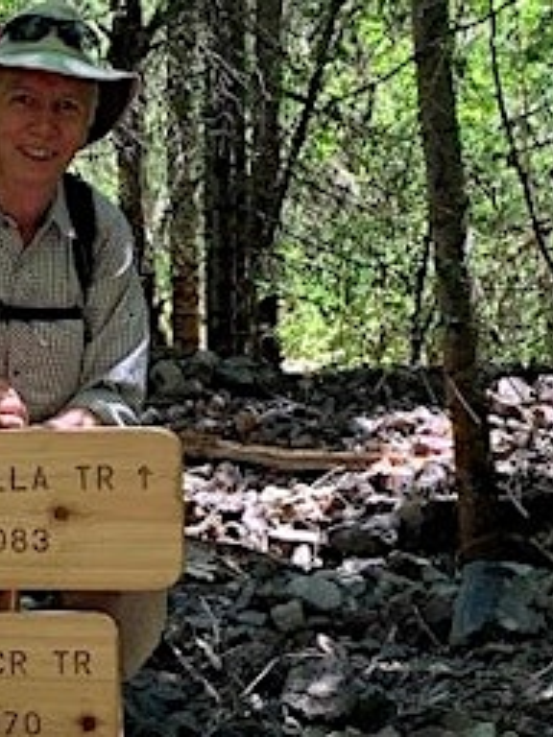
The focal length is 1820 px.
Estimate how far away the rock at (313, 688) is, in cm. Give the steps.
Opposite edges: (281, 695), (355, 695)
Real size ≈ 18.1 cm
Apparent size = 355 − 281 = 74 px
Depth = focal length × real size / apparent size = 1820 × 18.1 / 74 = 445.2 cm
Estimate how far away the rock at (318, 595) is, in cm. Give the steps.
Opposite edges: (290, 580), (342, 604)
Real size ≈ 16.9 cm
Apparent size = √((342 − 290)² + (604 − 580)²) = 57 px
Depth = focal length × real size / apparent size = 1820 × 16.9 / 57 = 539.6 cm
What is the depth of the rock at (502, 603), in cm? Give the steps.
Opposite edges: (451, 620), (544, 620)
Real size ≈ 25.6 cm
Apparent size = 544 − 451 = 93 px
Depth = focal length × real size / apparent size = 1820 × 25.6 / 93 = 501.0 cm
